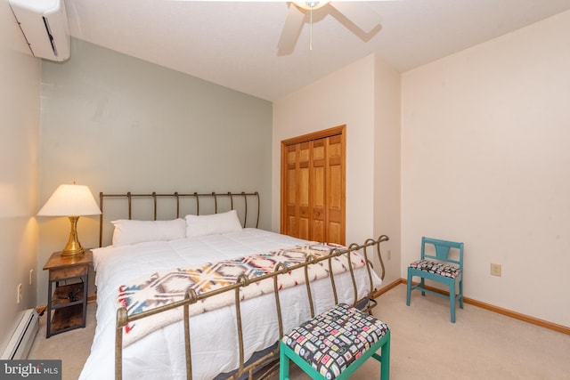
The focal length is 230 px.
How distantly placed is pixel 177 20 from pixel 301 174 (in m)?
2.41

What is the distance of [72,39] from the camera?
8.07 feet

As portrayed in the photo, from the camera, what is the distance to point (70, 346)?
6.03ft

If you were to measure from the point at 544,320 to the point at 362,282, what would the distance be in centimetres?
181

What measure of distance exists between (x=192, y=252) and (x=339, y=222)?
6.10 ft

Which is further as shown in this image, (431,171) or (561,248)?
(431,171)

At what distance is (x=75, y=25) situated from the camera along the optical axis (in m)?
2.28

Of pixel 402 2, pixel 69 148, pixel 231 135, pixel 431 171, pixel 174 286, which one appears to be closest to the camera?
pixel 174 286

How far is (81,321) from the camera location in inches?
83.0

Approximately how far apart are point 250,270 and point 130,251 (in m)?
1.32

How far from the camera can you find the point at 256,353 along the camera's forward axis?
4.44ft

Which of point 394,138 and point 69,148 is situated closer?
point 69,148

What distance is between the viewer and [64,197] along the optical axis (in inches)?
82.5

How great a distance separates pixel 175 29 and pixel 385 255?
3444mm

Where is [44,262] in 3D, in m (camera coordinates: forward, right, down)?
(2.38, -2.46, 0.74)

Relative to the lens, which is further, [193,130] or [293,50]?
[193,130]

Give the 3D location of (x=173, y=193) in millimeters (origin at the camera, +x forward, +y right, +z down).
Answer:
(3113, -1496, 48)

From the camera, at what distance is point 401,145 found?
10.5 feet

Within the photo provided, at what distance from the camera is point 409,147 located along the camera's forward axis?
312 centimetres

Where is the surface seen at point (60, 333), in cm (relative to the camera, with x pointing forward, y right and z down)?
(198, -191, 122)

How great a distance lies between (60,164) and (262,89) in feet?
8.92

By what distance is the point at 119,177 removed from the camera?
2740mm

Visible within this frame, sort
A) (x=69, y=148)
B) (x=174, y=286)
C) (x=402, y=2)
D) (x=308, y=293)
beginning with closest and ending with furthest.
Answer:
(x=174, y=286), (x=308, y=293), (x=402, y=2), (x=69, y=148)
